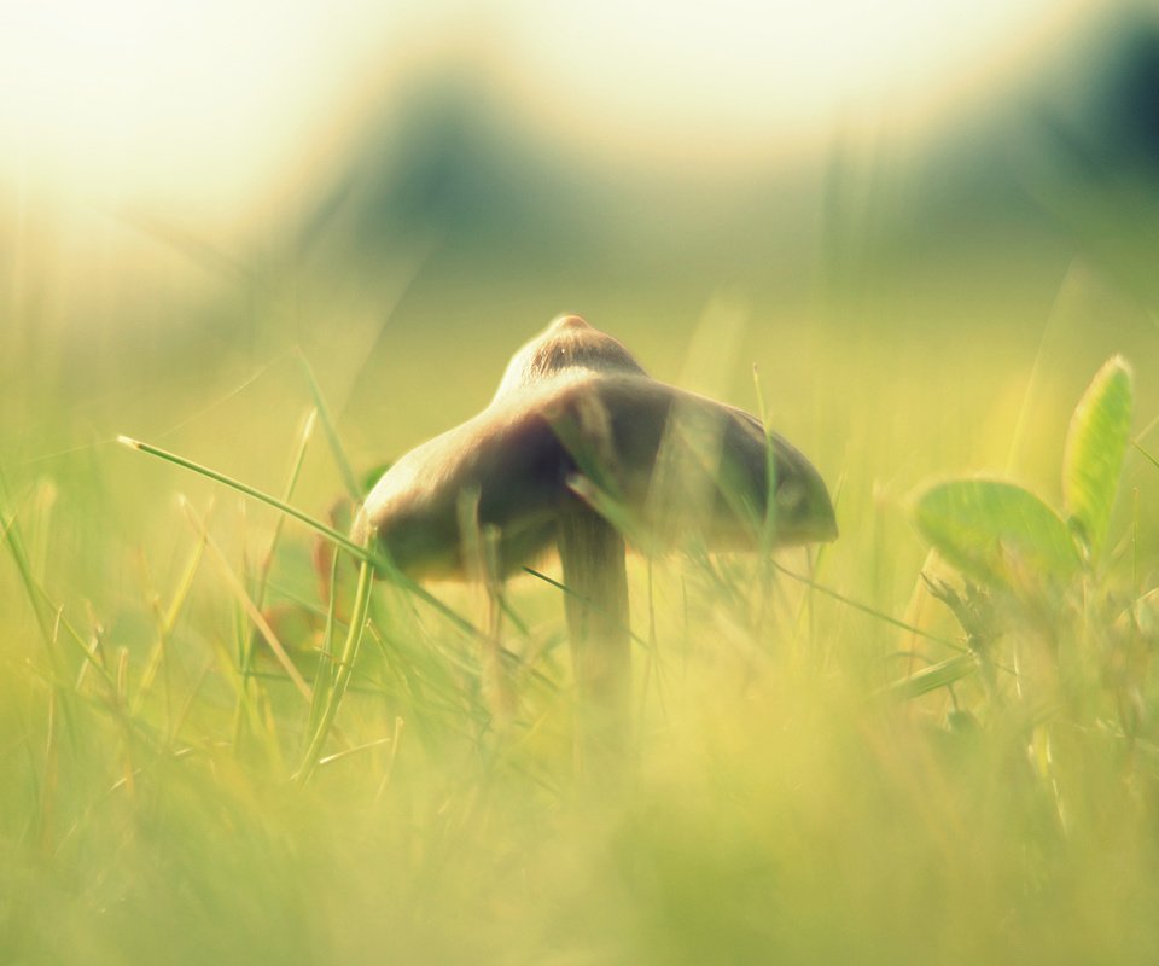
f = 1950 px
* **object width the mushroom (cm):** 5
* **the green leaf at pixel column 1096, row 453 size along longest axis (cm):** 2
